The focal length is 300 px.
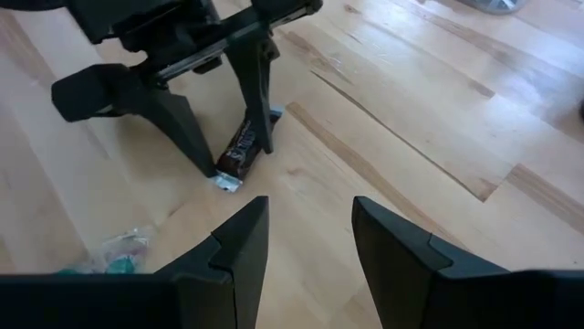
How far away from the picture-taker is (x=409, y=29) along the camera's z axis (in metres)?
0.275

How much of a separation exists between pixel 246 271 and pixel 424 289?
0.131ft

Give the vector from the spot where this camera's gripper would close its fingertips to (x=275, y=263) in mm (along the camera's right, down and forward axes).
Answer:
(-21, 46, 82)

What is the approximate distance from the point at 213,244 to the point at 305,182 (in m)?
0.148

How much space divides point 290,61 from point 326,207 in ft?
0.459

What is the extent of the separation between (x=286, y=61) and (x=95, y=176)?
0.608ft

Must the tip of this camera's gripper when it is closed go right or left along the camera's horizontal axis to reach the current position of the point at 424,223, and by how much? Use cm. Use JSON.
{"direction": "right", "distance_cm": 7.8}

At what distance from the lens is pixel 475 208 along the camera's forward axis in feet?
0.644

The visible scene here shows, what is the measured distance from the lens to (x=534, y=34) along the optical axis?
0.852 ft

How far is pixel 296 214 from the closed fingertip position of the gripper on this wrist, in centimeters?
9.7

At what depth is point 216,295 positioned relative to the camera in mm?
51

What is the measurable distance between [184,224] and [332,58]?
18.5cm

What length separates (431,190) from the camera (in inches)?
8.04

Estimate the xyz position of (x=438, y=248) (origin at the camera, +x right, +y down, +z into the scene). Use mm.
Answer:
(34, 19, 68)

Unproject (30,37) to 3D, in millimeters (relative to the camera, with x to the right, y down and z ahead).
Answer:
(-279, -134, 316)

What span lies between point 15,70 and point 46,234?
0.629 feet

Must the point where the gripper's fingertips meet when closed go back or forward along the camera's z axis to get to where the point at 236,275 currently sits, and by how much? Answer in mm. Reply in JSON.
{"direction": "back", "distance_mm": 46}

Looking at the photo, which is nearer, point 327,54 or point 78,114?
point 78,114

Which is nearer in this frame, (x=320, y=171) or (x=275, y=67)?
(x=320, y=171)

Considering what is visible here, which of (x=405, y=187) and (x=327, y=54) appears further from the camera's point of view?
(x=327, y=54)

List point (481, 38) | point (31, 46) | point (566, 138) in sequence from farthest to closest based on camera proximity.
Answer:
point (31, 46) → point (481, 38) → point (566, 138)

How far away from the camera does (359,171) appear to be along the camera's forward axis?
8.48 inches

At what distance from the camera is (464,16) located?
276 mm

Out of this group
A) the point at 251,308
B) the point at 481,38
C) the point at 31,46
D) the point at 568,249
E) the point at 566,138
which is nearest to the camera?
the point at 251,308

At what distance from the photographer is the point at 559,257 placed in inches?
7.04

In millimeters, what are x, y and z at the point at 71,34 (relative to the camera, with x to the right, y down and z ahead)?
(-233, -137, 313)

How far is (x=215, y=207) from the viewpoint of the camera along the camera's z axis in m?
0.212
